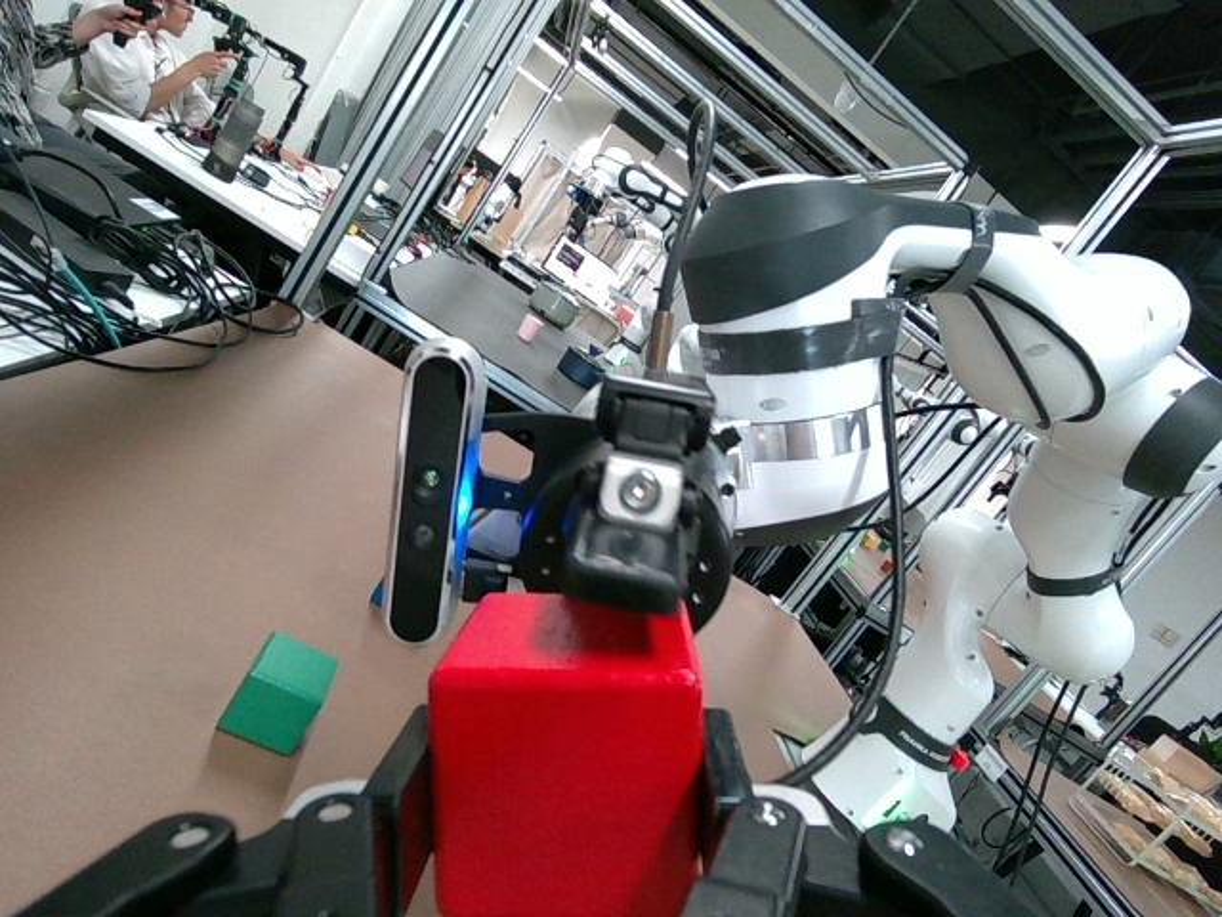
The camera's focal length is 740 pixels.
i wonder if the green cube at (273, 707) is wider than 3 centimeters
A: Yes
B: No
A
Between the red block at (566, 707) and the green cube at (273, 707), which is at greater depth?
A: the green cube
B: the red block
A
